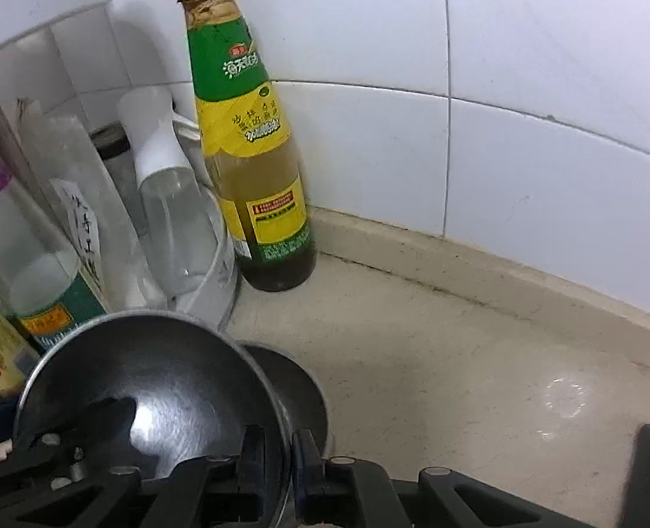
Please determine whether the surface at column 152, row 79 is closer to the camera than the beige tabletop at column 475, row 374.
no
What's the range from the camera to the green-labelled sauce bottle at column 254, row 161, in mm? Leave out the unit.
303
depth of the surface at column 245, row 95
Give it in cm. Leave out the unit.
28
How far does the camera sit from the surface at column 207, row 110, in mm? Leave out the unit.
280
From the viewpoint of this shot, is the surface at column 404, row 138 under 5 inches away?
no
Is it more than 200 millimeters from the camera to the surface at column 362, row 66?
yes
